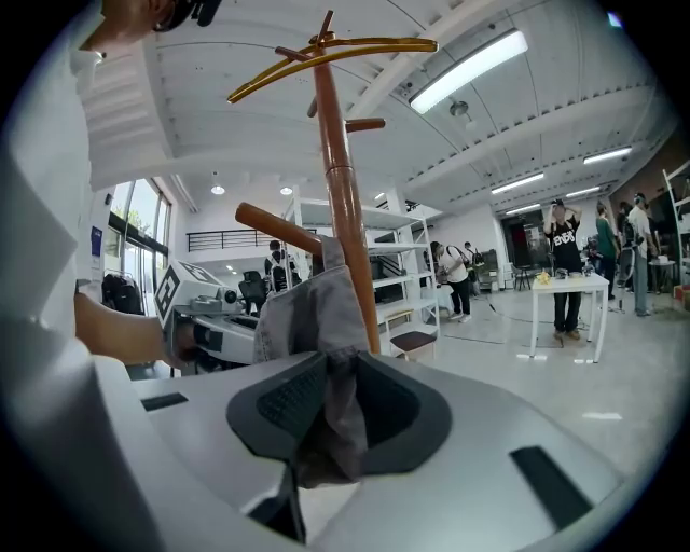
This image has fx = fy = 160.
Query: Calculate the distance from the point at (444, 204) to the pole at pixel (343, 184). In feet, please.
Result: That's roughly 16.6 ft.
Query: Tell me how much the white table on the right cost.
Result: I can't tell the table's price from a photo.
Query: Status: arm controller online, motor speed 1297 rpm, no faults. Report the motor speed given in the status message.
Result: 1297 rpm
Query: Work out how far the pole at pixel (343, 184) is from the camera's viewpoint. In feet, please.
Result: About 0.5 ft from the camera.
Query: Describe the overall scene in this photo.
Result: A gripper's dark jaws are closed around a piece of grey fabric beside a brown wooden stand with pegs. Behind it is a bright, white-walled room with shelving, a white table and several people standing around. Long lights hang from the ceiling, and there are large windows on the left.
